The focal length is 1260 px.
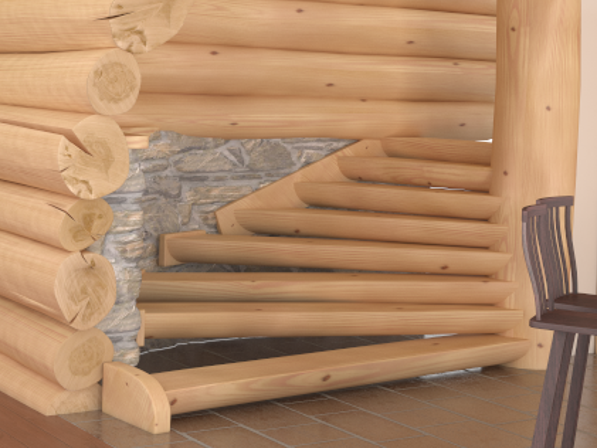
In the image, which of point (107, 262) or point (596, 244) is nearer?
point (107, 262)

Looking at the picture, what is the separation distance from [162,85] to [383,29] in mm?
1903

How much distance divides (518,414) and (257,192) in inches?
99.3

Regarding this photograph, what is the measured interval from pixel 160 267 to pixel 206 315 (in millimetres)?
1166

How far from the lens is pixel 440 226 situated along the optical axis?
864 centimetres

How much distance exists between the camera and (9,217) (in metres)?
7.18

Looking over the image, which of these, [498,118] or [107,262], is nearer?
[107,262]

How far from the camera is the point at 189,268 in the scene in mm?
8689

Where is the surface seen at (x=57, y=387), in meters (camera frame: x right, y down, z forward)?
(-1.31, 0.89, 6.85)

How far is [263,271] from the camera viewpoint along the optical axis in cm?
906

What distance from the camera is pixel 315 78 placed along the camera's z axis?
354 inches

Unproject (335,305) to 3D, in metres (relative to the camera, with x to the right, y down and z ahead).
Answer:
(0.23, 0.51, 8.13)

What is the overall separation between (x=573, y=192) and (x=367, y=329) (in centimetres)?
175

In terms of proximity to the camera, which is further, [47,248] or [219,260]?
[219,260]

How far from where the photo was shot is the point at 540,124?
8.47 m

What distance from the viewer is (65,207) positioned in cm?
668

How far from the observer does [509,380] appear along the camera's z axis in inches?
323

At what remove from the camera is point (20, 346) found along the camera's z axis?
23.2 feet

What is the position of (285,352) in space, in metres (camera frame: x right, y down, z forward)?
(-0.09, 0.87, 8.68)

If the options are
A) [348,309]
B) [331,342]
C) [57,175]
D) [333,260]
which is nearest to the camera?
[57,175]

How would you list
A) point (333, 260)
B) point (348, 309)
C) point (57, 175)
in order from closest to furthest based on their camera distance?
1. point (57, 175)
2. point (348, 309)
3. point (333, 260)

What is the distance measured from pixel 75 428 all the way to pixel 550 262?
2528 mm

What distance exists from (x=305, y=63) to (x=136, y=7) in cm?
273
